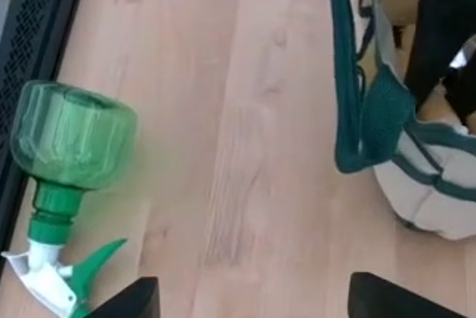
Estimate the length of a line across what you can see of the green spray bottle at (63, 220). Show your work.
True size ~ 16.2 cm
Edges: (55, 312), (77, 88)
Size in the image = sqrt((77 - 55)**2 + (312 - 88)**2) = 225 px
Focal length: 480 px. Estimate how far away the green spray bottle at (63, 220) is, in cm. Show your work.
Distance from the camera = focal length * true size / size in the image = 480 * 16.2 / 225 = 34.6 cm
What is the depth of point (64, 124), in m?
0.334
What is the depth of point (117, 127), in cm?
36.1
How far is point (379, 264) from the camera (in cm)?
34.1
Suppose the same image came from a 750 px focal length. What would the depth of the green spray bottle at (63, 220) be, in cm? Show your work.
Distance from the camera = focal length * true size / size in the image = 750 * 16.2 / 225 = 54.0 cm
